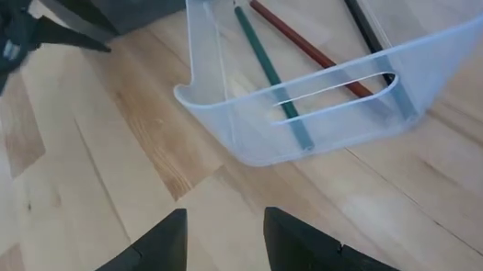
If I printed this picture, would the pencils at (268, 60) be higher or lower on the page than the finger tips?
Higher.
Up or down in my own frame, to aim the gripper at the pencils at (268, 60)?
Up.
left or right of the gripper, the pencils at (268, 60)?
Right.
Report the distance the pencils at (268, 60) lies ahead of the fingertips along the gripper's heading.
Approximately 162 mm.
